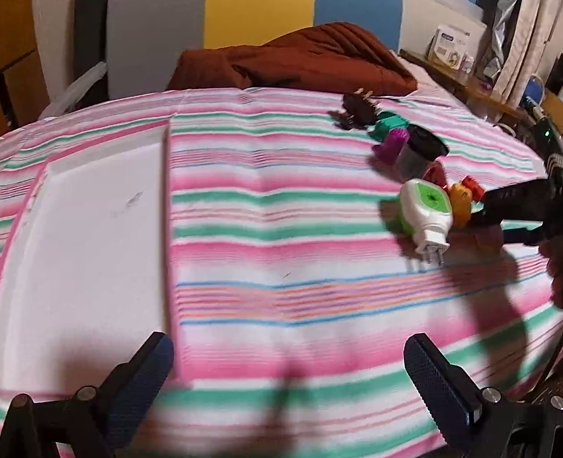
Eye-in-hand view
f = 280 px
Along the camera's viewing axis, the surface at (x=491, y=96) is 35.2 in out.
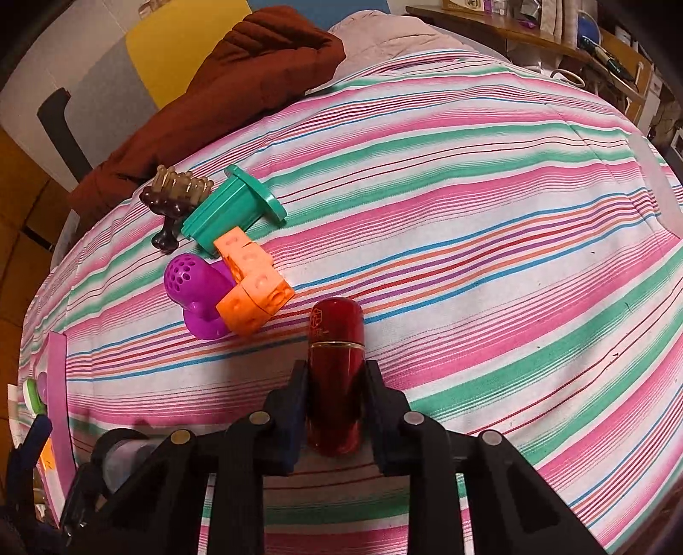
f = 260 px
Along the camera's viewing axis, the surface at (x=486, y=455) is 2.3 in out.
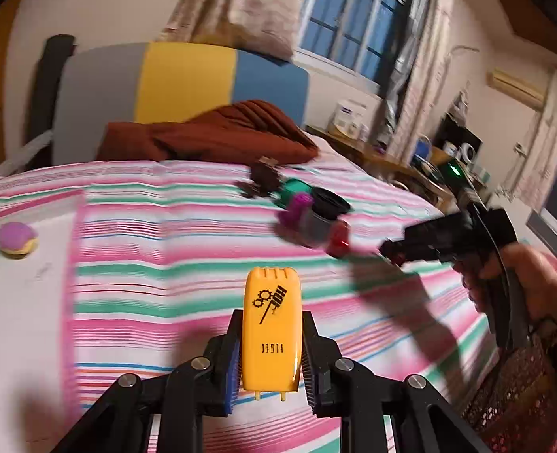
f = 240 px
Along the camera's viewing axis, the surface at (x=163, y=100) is 30.9 in out.
